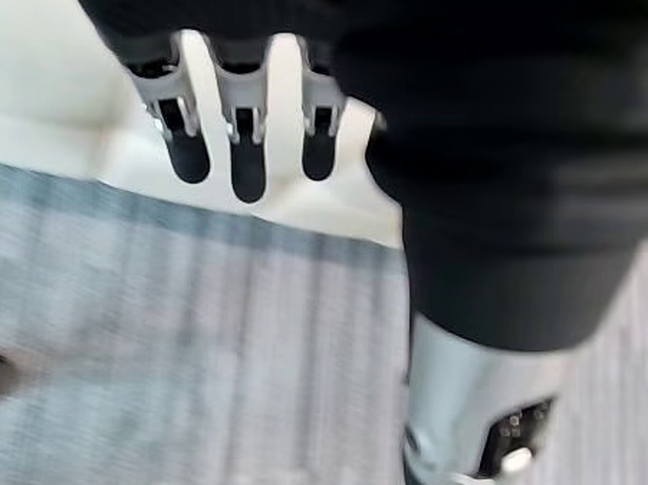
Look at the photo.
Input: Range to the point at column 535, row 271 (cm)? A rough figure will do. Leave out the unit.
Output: 6
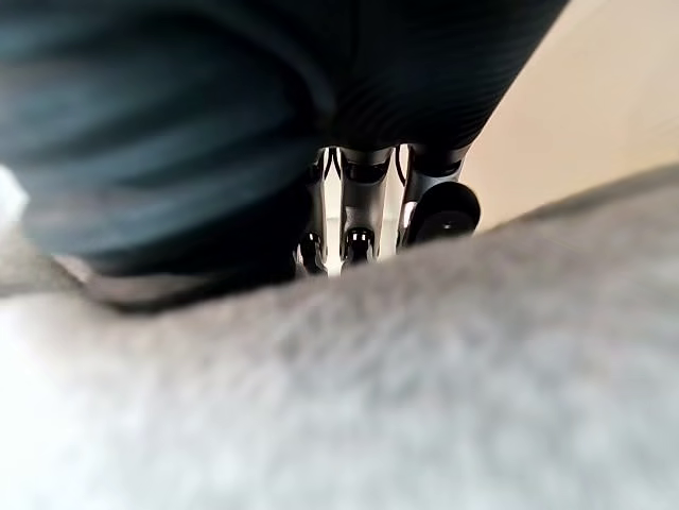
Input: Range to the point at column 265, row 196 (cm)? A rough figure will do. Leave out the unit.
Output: 5
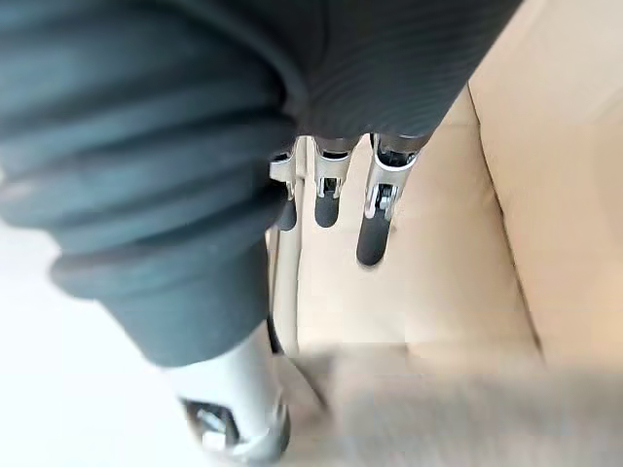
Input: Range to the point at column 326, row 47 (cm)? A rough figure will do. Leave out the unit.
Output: 5
